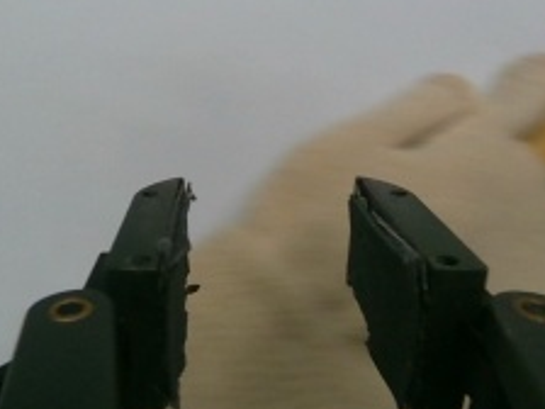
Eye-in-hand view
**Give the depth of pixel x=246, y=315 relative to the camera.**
Estimated at 0.140 m.

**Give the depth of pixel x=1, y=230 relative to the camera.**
Estimated at 0.172 m.

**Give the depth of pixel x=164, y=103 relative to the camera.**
Estimated at 0.202 m.

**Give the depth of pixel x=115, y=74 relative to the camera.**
Estimated at 0.206 m.

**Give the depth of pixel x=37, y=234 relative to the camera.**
Estimated at 0.173 m.

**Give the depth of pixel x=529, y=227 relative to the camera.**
Estimated at 0.159 m.

